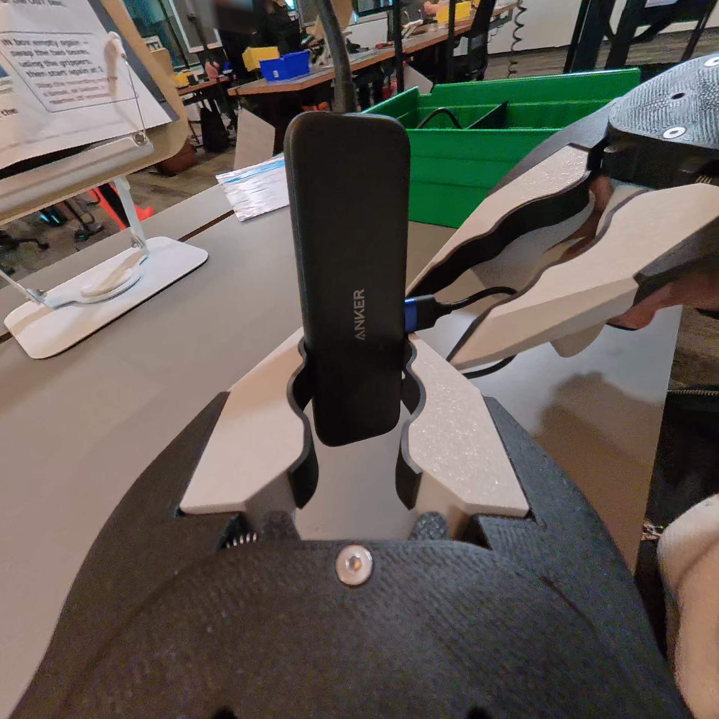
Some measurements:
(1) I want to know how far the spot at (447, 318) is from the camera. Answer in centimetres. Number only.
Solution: 26.9
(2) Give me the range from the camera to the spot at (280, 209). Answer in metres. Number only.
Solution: 0.494
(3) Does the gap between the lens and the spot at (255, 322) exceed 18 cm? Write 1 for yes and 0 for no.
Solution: 1
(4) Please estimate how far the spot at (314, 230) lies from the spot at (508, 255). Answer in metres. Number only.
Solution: 0.110
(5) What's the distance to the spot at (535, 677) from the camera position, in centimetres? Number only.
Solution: 3.9
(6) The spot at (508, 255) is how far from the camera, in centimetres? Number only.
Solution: 15.6
